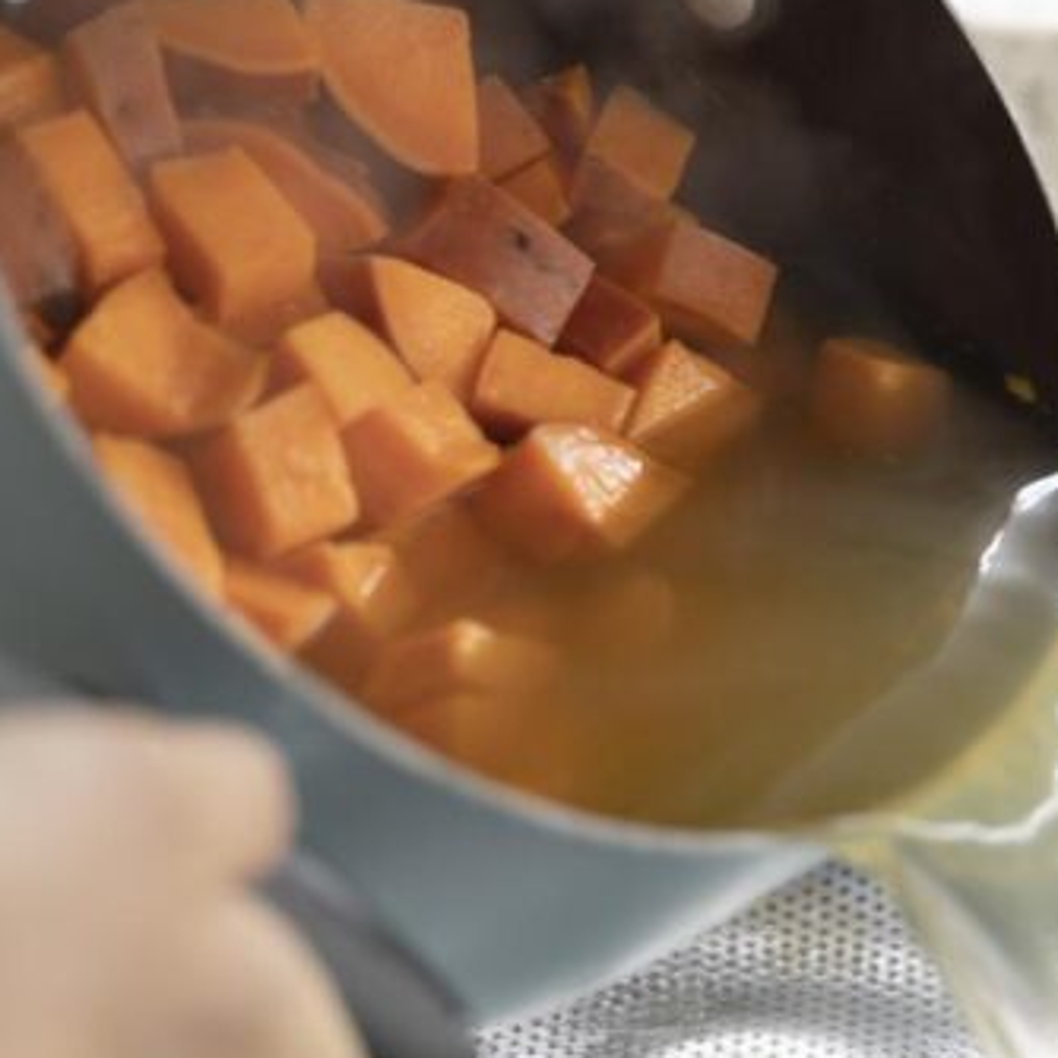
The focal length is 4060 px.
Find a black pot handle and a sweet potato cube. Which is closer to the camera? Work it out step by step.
Black pot handle: at (296, 891), depth ≈ 49.6 cm
Sweet potato cube: at (574, 495), depth ≈ 63.4 cm
Depths: 49.6 < 63.4
Answer: black pot handle
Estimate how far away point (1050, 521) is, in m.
0.666
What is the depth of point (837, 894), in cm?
76.7
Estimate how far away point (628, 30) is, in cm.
68.8
